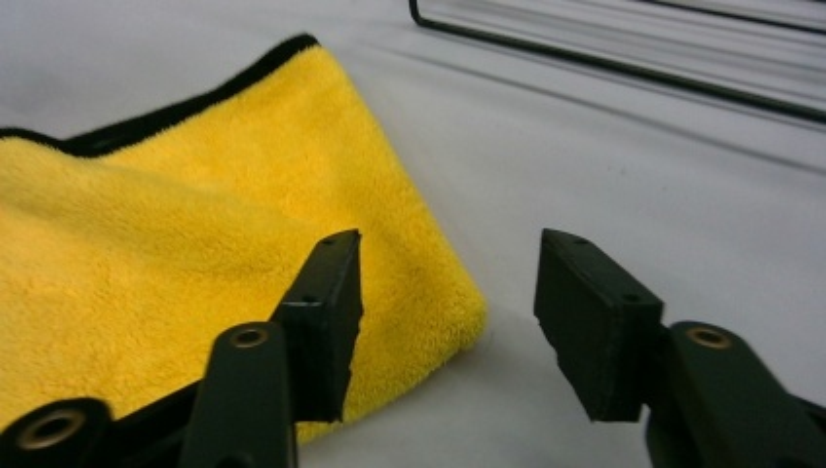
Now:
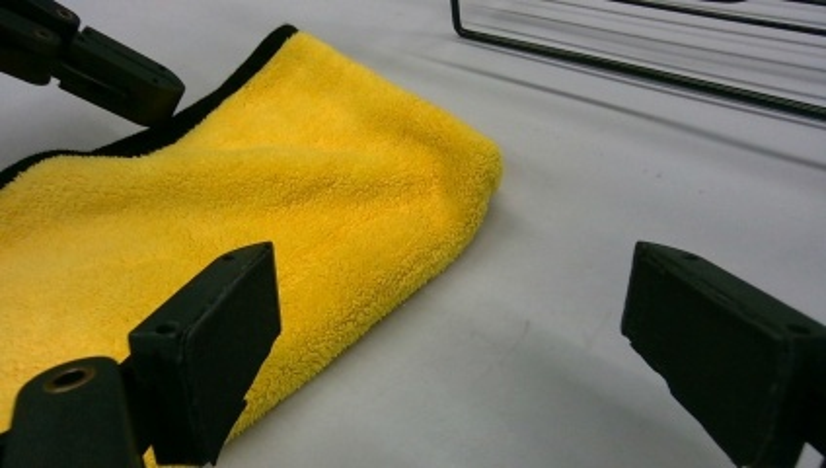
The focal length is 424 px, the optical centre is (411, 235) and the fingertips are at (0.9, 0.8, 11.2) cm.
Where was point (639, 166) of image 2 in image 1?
[606, 163]
